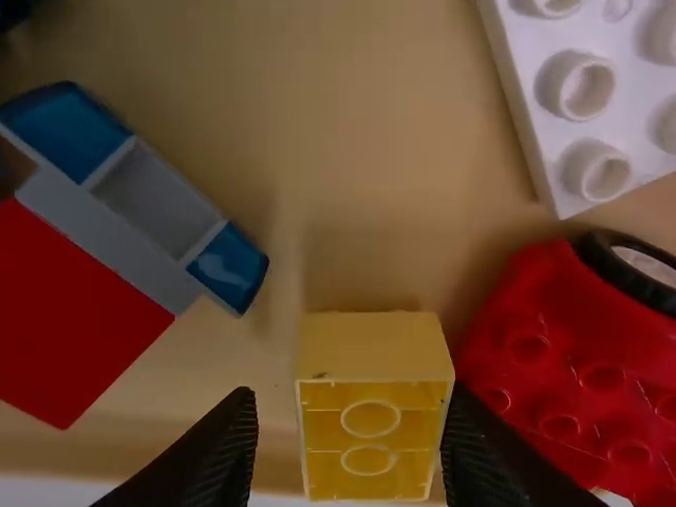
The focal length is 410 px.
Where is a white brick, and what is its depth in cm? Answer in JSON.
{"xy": [592, 100], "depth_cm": 6.6}
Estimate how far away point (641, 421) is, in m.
0.089
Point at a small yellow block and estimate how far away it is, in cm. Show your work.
Position in the image: (370, 408)
Endpoints: (298, 404), (447, 406)
Span in pixels = √((447 − 298)² + (406 − 404)²) = 149 px
Actual span ≈ 3.1 cm
Depth = focal length × actual span ÷ span in pixels = 410 × 3.1 ÷ 149 = 8.5 cm
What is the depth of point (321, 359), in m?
0.083
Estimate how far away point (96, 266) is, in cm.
7.1
